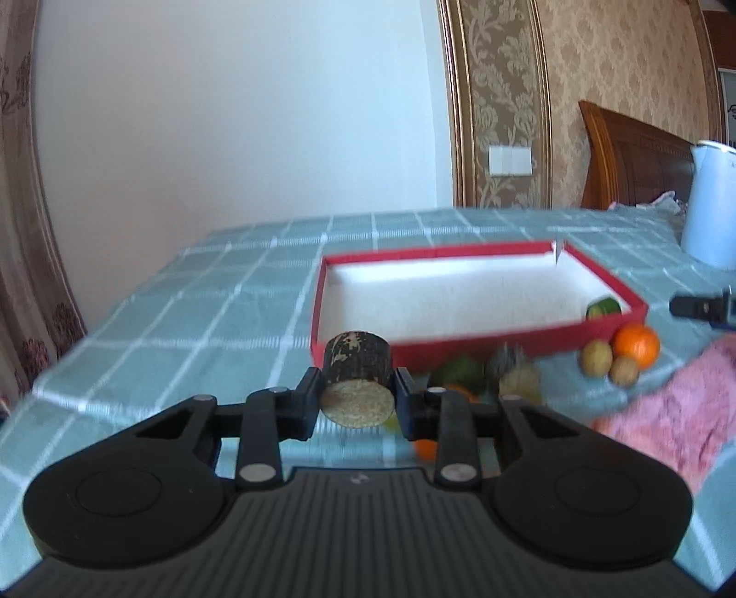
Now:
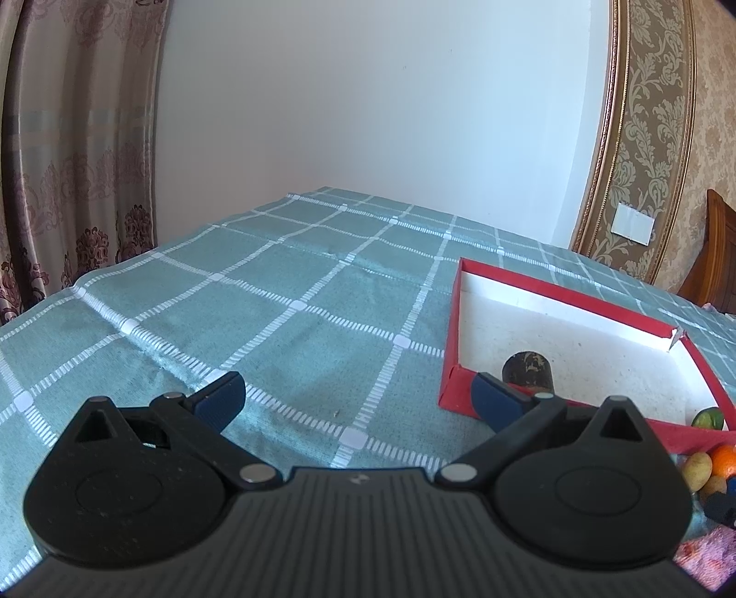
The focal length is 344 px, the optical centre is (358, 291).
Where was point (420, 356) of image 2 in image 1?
[303, 348]
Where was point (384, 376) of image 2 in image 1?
[275, 372]
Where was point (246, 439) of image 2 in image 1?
hidden
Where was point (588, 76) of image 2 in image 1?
[426, 42]
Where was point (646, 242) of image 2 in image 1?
[530, 171]
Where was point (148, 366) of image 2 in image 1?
[105, 426]
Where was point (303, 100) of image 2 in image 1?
[171, 157]
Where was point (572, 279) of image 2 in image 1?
[449, 234]
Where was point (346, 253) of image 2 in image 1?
[234, 286]
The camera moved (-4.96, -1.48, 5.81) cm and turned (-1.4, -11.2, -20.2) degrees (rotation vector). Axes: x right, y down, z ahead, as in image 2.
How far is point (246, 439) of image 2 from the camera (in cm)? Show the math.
In image 1: hidden, so can't triangulate
Depth by eye ≈ 15.7 cm
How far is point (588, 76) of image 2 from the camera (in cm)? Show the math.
In image 1: (426, 42)
Lens distortion: too large to triangulate
Depth by eye ≈ 65.4 cm
